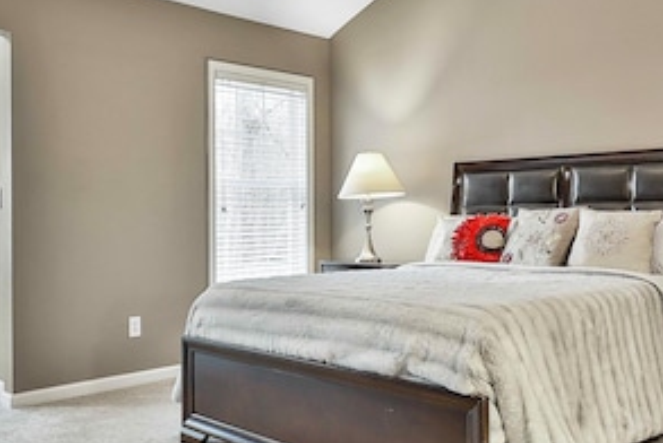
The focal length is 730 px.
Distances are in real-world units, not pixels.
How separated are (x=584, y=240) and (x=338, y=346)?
5.89ft

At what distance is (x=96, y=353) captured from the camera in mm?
4404

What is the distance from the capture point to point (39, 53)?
4.16m

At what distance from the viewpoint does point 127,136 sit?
15.0 feet

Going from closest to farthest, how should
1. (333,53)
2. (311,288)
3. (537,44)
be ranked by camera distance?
(311,288), (537,44), (333,53)

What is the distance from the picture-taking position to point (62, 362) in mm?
4241

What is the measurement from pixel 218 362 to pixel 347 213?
274cm

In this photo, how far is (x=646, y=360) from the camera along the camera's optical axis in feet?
10.0

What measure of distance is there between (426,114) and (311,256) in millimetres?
1442

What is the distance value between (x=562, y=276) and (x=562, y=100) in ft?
4.93

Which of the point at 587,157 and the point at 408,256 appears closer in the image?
the point at 587,157

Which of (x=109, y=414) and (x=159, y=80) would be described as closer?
(x=109, y=414)

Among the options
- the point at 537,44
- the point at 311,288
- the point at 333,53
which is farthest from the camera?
the point at 333,53

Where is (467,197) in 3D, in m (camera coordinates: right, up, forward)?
(0.89, 0.16, 4.84)

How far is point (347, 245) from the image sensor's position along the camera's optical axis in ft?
18.9

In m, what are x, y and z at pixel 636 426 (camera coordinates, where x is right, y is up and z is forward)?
(1.18, -0.79, 2.86)

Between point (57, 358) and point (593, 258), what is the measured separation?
305cm

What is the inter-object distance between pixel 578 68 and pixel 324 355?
8.72ft

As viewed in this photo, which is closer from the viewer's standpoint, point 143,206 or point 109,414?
point 109,414

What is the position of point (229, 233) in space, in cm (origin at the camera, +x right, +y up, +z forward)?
(-73, -9, 517)

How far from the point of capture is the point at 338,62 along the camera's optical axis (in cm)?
579

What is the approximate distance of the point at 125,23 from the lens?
14.9ft

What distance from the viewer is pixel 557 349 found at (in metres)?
2.56
